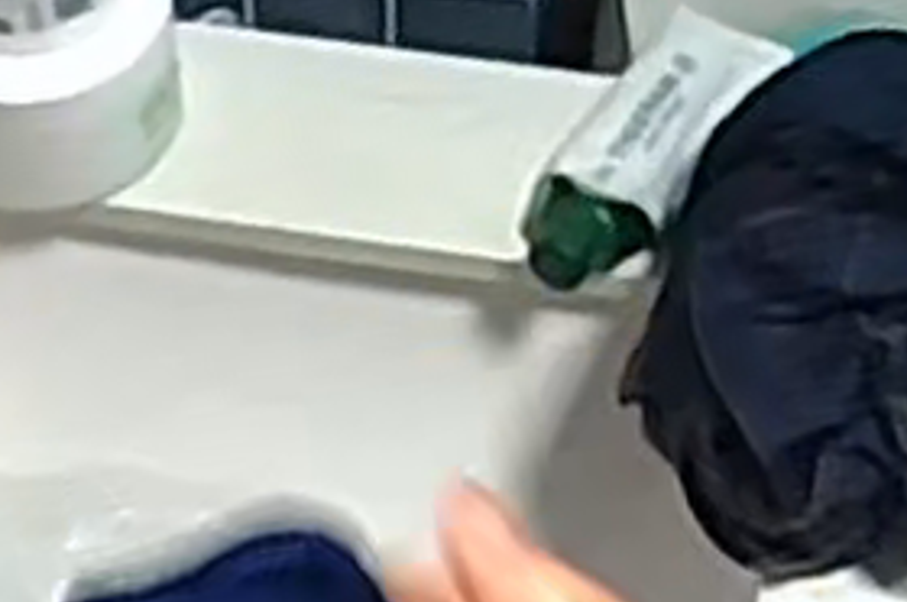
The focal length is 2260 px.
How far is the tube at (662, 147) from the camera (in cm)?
73.3
